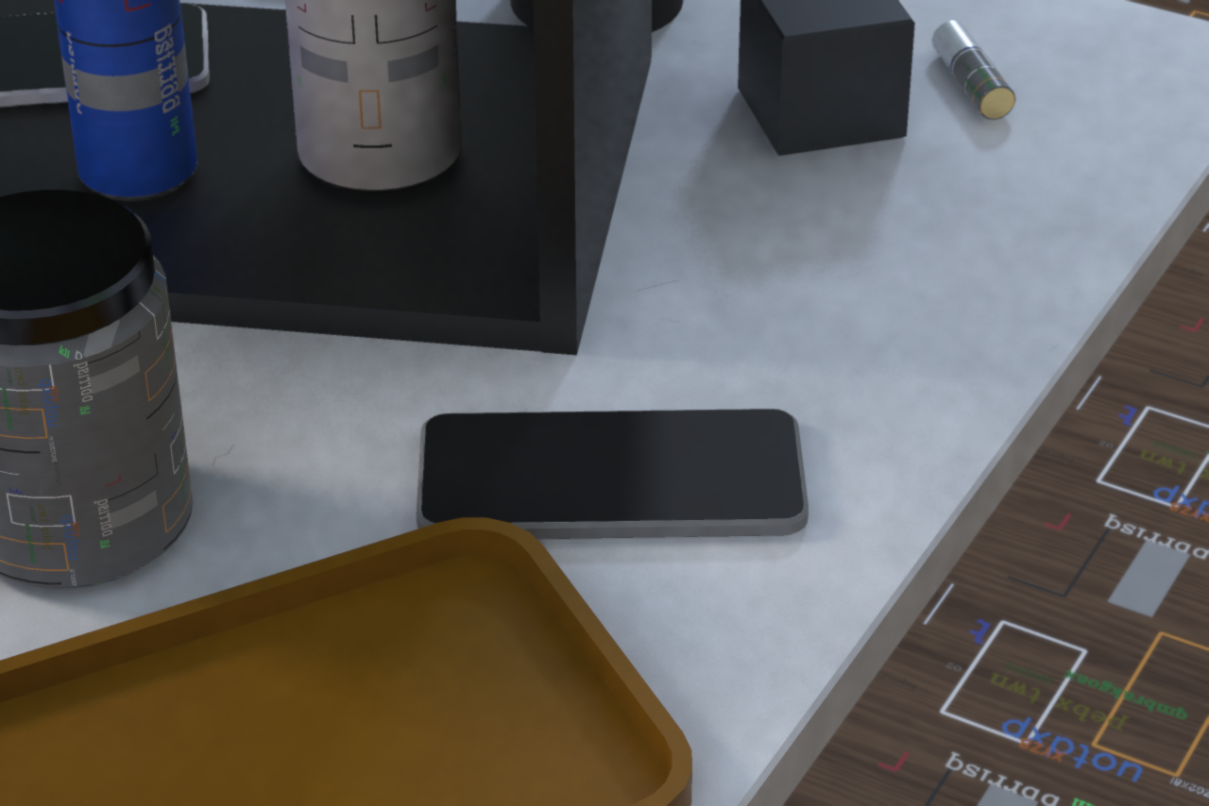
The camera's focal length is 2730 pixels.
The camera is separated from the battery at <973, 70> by 130 cm.
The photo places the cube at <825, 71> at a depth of 124 cm.
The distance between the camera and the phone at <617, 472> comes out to 107 cm.
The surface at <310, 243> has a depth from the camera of 118 cm.
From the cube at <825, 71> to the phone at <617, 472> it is 27 cm.
